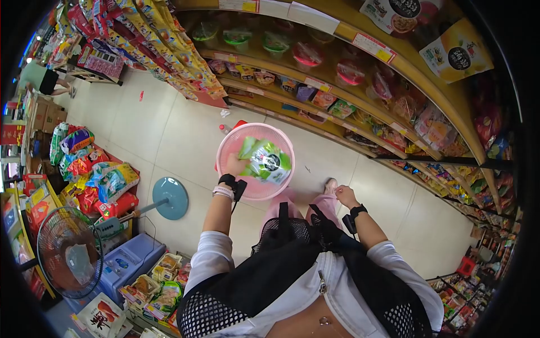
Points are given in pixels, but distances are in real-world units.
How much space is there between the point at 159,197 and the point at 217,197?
45.15 inches

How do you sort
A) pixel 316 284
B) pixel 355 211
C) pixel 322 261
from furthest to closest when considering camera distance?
pixel 355 211, pixel 322 261, pixel 316 284

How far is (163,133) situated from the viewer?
1.254 metres

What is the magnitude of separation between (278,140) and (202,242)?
21.95 inches

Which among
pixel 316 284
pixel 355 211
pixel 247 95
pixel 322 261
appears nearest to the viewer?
pixel 316 284

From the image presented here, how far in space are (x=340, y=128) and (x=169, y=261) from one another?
4.535ft

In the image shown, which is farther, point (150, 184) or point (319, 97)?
point (150, 184)

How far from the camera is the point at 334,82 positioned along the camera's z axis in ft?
1.571

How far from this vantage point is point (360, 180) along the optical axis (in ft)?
3.939

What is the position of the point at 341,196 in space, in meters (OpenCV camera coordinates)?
(0.265, 0.099, 0.549)

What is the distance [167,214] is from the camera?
1.267 m

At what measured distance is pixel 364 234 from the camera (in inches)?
14.80

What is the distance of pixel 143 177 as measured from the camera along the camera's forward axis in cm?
127.0

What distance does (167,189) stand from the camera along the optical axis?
132.1cm

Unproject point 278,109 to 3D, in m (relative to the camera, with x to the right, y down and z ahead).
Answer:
(0.094, -0.370, 1.080)

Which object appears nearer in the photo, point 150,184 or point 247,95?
point 247,95

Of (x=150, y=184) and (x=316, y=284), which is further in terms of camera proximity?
(x=150, y=184)

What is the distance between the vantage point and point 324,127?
40.95 inches

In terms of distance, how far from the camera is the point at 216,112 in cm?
121.2

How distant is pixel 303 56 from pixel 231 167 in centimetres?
38.8

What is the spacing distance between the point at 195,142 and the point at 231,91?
0.485m

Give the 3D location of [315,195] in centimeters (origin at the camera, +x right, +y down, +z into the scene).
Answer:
(37.0, 20.8, 121.1)

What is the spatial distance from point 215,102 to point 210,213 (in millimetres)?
1011
